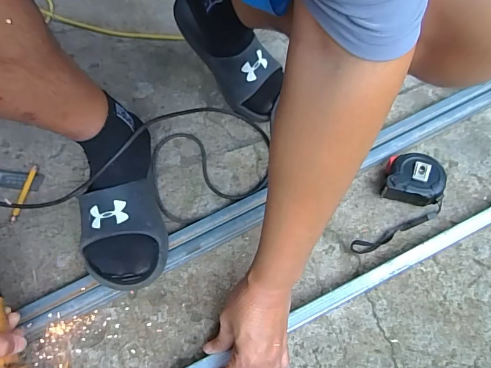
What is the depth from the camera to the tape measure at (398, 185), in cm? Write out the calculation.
Opposite edges: (415, 152), (370, 252)
Real span across the line of sight ≈ 15.9 cm
Span in pixels = √((415 - 370)² + (252 - 152)²) = 110 px
Focal length ≈ 370 px
Depth = focal length × real span / span in pixels = 370 × 15.9 / 110 = 53.5 cm
